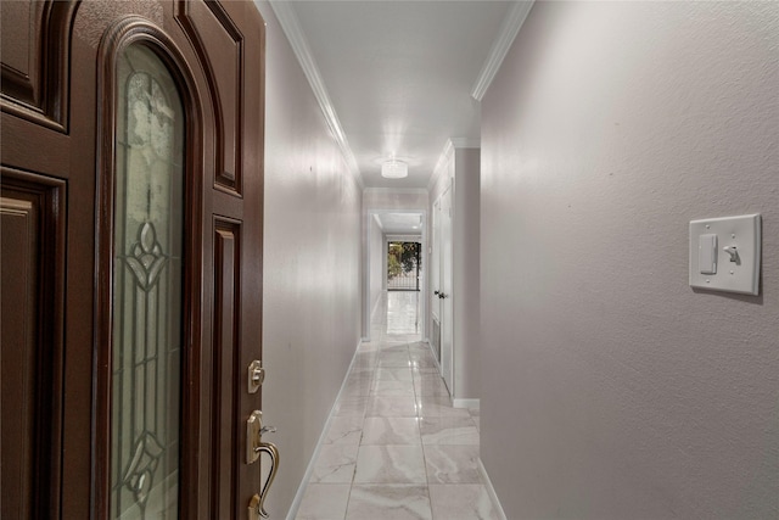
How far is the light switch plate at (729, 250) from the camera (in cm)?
66.1
